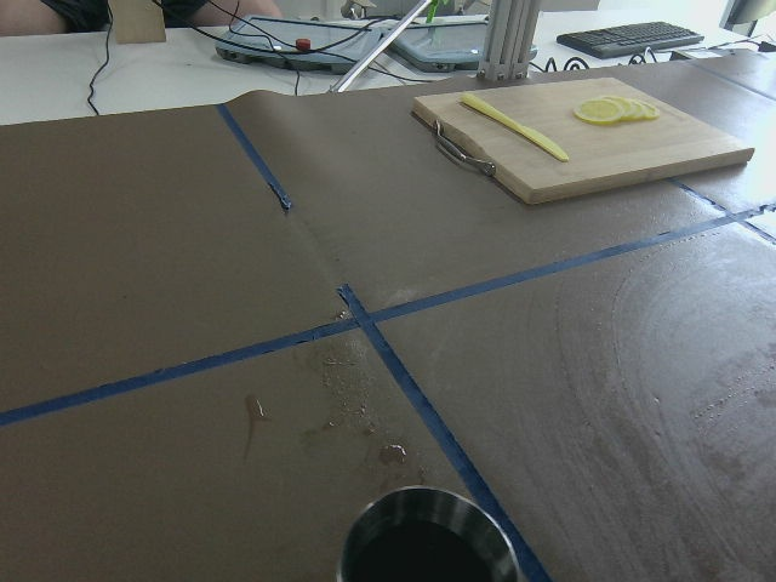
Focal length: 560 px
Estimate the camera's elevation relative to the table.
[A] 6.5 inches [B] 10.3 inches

B

